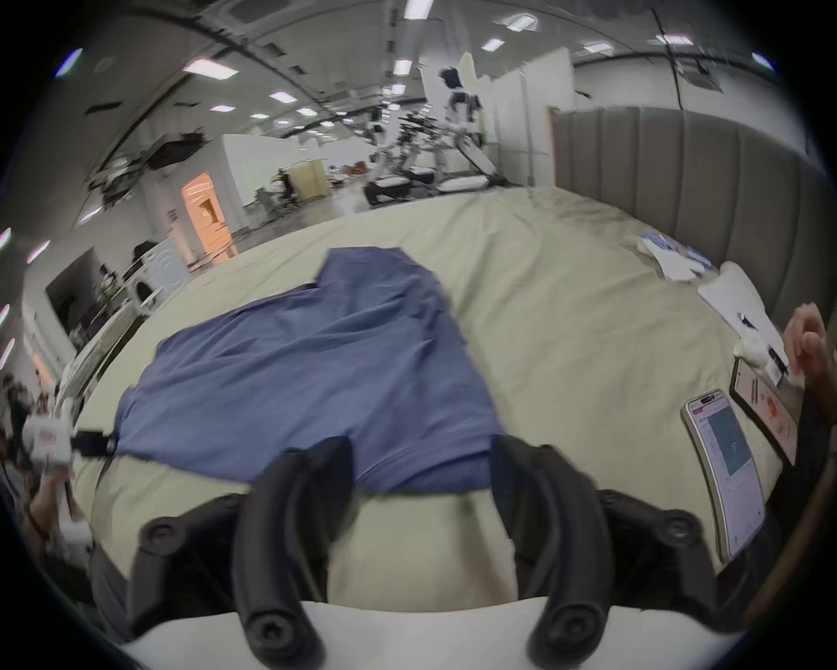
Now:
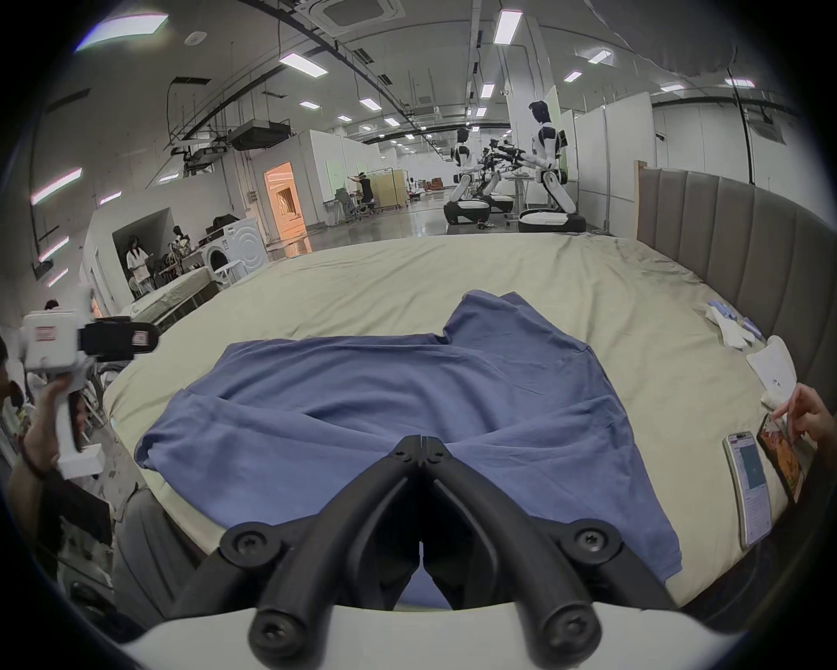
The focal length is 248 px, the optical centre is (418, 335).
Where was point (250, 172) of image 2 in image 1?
[168, 190]
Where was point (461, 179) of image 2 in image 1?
[378, 158]
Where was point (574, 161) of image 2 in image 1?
[492, 125]
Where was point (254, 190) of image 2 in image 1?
[173, 208]
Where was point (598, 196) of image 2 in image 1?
[520, 155]
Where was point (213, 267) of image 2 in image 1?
[140, 300]
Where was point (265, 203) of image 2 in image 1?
[186, 219]
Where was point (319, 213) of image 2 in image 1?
[241, 218]
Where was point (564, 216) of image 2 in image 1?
[483, 178]
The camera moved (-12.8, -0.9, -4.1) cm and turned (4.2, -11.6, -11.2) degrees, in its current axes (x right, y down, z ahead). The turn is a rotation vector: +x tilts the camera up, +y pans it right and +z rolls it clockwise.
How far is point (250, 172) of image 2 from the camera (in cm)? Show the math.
Match in image 1: (168, 190)
Lens distortion: too large to triangulate
Depth ≈ 544.5 cm
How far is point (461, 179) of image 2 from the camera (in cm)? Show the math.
Match in image 1: (378, 158)
Lens distortion: too large to triangulate
Depth ≈ 333.0 cm
